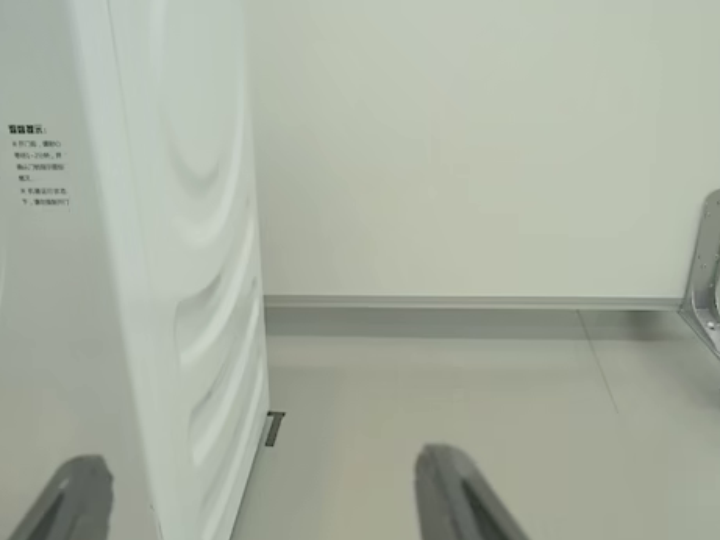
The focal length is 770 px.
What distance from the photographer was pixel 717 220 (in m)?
1.129

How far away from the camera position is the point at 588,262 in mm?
1153

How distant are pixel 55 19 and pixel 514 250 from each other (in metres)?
0.837

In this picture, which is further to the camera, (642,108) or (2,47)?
(642,108)

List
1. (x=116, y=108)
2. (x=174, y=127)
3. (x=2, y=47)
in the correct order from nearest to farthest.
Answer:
1. (x=2, y=47)
2. (x=116, y=108)
3. (x=174, y=127)

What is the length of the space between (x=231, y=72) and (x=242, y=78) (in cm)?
4.2

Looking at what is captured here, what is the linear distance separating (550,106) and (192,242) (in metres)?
0.616

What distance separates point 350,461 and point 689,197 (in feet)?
1.919

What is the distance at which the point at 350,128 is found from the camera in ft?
3.535

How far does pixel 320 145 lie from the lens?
1.085 meters

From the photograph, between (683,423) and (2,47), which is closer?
(2,47)

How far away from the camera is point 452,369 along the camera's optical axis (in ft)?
3.699

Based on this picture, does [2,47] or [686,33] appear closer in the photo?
[2,47]

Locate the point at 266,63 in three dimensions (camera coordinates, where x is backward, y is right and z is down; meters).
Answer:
(-1.042, -0.124, -0.264)

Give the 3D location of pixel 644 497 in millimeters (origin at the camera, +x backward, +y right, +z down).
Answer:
(-867, 309, 250)

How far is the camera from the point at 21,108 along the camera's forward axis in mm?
419

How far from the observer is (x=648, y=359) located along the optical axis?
115.1 centimetres

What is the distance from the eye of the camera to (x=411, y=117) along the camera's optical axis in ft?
3.518

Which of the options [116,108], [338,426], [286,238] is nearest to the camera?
[116,108]

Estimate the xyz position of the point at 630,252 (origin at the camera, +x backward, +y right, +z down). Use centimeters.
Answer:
(-114.8, 37.2, -2.0)

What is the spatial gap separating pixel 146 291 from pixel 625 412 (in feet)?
2.373

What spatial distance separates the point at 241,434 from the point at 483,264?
1.622ft

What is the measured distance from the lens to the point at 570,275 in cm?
116.0
